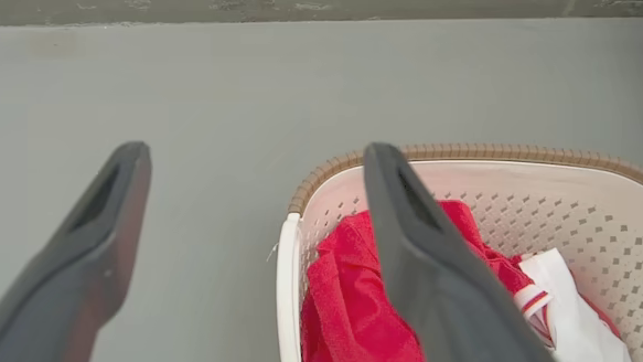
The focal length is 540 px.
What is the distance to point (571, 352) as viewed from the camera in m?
0.413

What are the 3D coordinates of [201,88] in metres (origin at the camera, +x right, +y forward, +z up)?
(-0.140, 0.616, 0.109)

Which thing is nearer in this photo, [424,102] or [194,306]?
[194,306]

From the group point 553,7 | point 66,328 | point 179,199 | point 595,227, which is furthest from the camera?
point 553,7

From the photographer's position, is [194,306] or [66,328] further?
[194,306]

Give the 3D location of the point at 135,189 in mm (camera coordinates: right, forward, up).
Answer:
(-33, 93, -2)

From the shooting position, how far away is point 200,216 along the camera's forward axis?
20.55 inches

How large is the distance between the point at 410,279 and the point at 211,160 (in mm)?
492

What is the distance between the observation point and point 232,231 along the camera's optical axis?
0.518 m

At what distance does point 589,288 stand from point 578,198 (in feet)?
0.269

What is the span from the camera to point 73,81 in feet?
1.980

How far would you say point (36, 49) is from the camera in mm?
627

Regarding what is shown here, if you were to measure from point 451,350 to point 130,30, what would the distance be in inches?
26.71

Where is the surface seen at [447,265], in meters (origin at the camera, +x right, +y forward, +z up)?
(0.018, 0.082, -0.012)

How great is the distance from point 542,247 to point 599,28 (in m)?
0.407

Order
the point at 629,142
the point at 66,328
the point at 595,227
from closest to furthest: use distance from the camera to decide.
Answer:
1. the point at 66,328
2. the point at 595,227
3. the point at 629,142

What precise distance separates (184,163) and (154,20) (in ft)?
0.759

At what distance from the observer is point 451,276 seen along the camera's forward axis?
8.1 centimetres

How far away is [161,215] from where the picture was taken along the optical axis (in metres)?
0.518

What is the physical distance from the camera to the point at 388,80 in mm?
651

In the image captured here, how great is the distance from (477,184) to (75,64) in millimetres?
479

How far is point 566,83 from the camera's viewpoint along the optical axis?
67.6 centimetres
